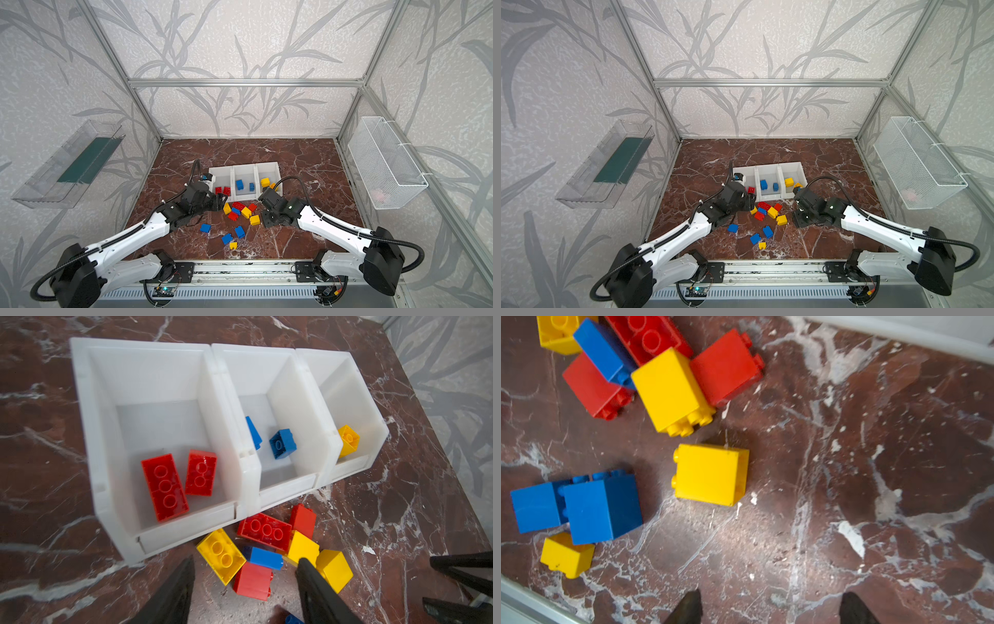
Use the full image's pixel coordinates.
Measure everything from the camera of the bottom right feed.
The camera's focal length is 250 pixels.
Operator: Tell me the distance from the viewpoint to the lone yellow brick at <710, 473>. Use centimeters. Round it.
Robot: 16 cm.
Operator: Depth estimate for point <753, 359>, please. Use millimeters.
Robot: 165 mm.
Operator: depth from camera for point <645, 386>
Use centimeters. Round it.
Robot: 16 cm.
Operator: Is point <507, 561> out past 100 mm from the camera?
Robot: Yes.
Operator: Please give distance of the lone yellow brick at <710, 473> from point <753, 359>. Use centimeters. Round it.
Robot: 8 cm.
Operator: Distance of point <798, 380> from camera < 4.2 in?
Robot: No.
